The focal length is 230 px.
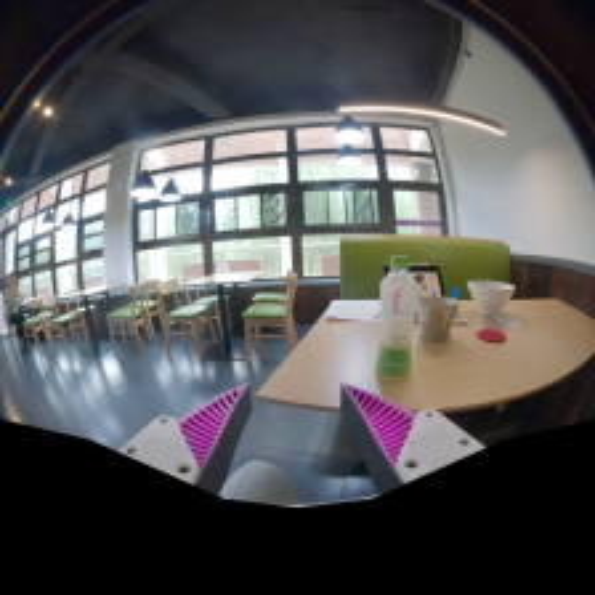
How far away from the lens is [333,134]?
9.560 ft

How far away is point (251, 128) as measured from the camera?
289.2 centimetres

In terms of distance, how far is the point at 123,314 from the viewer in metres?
2.01

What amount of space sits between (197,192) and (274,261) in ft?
5.32

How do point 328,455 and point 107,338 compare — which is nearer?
point 328,455

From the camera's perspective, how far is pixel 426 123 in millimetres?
2391

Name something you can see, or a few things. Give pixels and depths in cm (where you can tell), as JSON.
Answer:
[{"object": "white cup", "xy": [434, 320], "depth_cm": 44.6}, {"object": "white bowl-like vessel", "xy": [492, 301], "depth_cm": 53.1}, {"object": "green bench", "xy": [439, 261]}, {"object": "small green cup", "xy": [394, 359], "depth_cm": 33.5}, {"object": "wooden table", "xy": [506, 359]}]

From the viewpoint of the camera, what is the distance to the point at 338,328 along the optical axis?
620 millimetres

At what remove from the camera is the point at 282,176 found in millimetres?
3109

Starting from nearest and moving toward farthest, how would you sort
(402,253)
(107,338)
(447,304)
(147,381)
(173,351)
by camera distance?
(447,304)
(402,253)
(147,381)
(173,351)
(107,338)

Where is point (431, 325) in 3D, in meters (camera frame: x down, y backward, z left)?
(0.064, -0.455, -0.298)

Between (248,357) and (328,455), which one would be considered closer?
(328,455)

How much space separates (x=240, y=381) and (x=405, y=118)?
13.516 ft

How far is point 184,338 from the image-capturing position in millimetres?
2962

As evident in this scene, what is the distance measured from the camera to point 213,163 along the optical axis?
9.864 feet

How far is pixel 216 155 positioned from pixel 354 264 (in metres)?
3.03

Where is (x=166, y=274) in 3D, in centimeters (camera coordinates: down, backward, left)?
(-34.8, -329.8, 211.6)

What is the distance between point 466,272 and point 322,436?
1.38m
